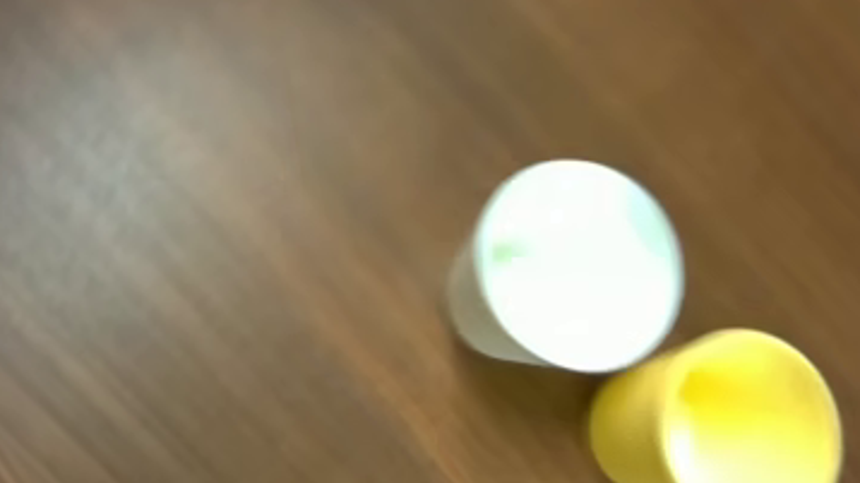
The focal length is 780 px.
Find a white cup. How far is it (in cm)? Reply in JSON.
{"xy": [568, 265], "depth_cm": 30.6}
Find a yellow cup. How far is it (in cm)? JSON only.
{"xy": [731, 431], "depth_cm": 33.8}
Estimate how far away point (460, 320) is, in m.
0.338
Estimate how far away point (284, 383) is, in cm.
32.9
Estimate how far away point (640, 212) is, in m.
0.293
